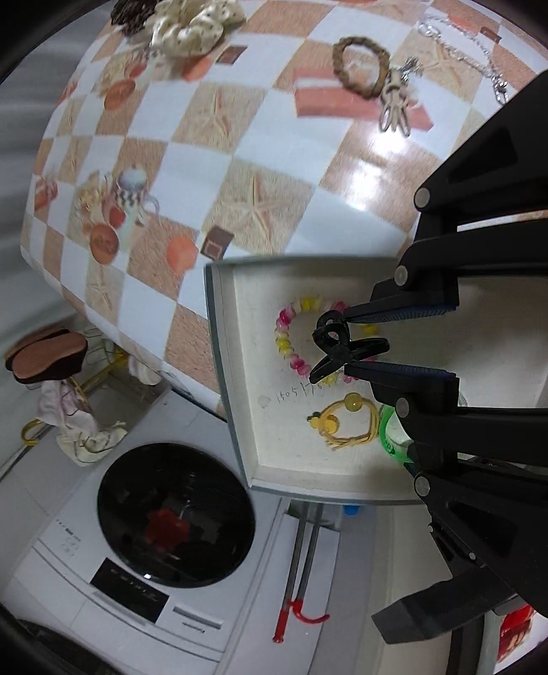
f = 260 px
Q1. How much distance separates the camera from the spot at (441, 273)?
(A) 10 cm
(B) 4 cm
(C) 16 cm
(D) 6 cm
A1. D

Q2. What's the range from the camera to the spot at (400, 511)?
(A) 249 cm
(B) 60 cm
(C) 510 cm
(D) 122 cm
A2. B

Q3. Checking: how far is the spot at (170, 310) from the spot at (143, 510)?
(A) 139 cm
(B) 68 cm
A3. B

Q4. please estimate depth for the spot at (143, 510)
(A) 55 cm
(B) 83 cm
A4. A

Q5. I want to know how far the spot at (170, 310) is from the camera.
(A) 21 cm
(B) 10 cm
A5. A

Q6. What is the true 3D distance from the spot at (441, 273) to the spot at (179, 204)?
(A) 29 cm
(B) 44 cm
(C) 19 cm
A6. C

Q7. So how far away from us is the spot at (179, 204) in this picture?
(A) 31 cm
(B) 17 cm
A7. B

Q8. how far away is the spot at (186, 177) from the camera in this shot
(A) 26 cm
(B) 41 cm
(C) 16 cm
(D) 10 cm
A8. C

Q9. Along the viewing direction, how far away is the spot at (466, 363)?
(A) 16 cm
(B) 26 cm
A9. A

